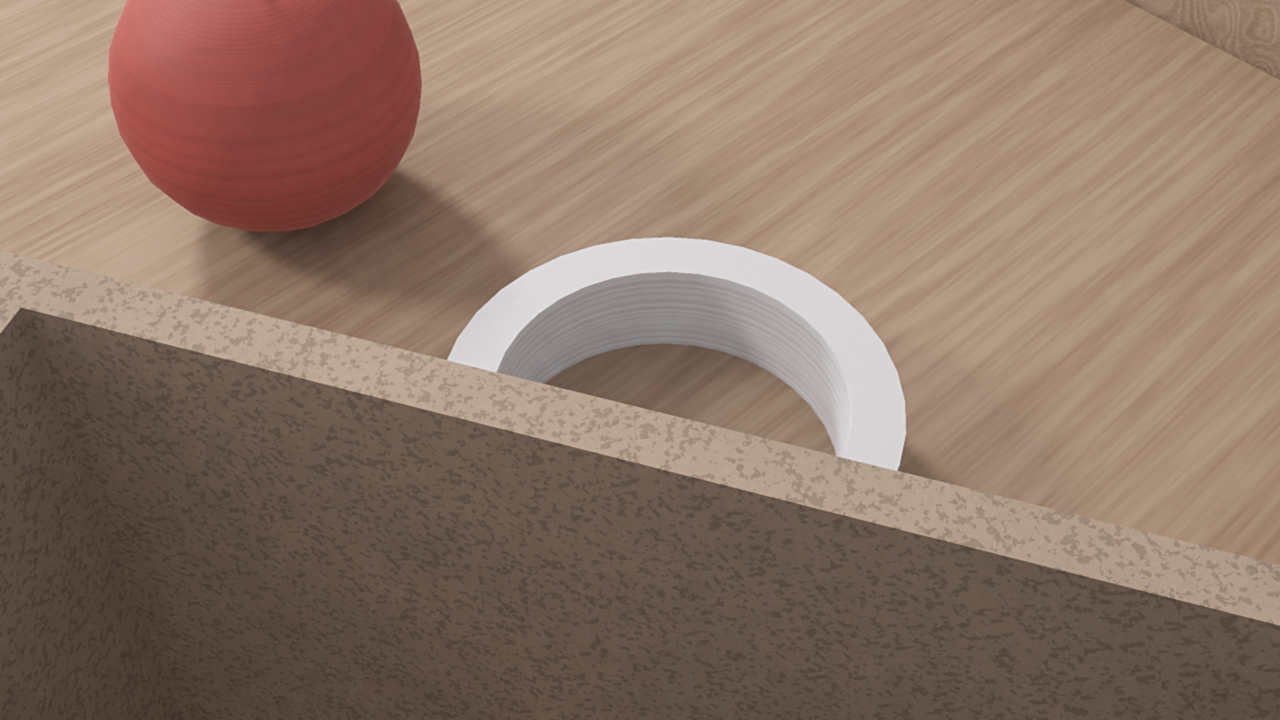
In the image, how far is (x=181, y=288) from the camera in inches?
15.27

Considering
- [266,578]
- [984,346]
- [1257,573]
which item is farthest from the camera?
[984,346]

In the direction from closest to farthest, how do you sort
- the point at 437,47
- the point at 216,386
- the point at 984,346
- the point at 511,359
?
the point at 216,386 → the point at 511,359 → the point at 984,346 → the point at 437,47

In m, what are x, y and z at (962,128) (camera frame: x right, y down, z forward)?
(0.088, -0.063, 0.433)

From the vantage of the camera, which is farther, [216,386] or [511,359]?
[511,359]

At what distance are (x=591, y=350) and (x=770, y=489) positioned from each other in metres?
0.18

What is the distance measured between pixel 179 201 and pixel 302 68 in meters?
0.05

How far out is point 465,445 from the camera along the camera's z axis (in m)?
0.21

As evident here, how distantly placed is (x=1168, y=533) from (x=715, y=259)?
0.380 ft

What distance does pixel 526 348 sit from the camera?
35.4 cm

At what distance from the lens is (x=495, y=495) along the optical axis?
0.22m

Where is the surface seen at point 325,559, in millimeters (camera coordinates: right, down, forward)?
(-48, 30, 242)

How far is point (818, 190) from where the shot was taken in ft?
1.36

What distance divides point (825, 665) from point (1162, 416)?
174 mm

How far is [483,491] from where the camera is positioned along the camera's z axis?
0.22m

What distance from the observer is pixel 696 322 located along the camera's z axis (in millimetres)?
372

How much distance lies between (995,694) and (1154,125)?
263 millimetres

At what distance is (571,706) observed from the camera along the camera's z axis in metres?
0.25

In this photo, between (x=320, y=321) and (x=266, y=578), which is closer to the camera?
(x=266, y=578)

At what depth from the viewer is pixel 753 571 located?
211 millimetres

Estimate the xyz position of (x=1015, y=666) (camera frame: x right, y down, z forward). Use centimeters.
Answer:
(4.9, 4.0, 20.8)

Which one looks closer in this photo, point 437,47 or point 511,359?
point 511,359

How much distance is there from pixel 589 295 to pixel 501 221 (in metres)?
0.06
